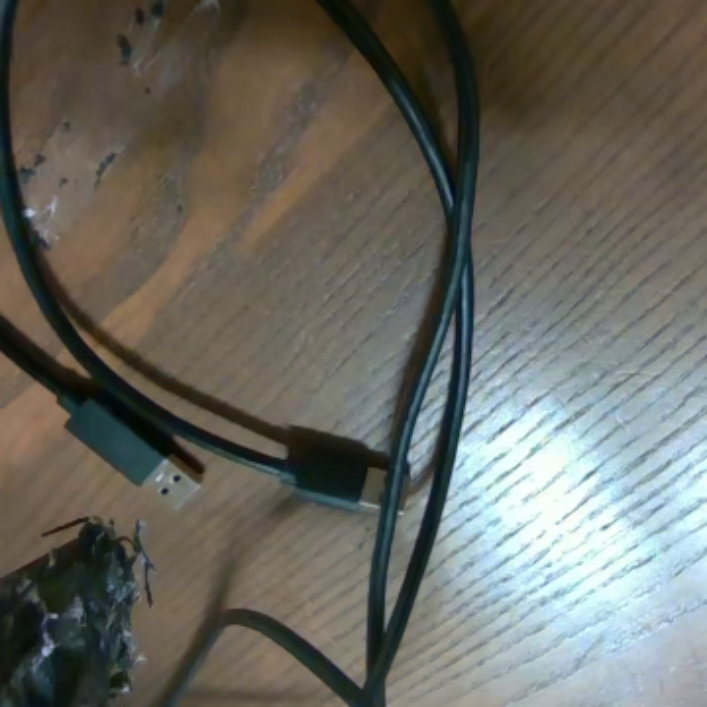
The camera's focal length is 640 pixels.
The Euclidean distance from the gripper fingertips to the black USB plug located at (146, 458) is 0.115 m.
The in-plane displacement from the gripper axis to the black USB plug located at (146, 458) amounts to 0.081 m to the left and 0.030 m down.
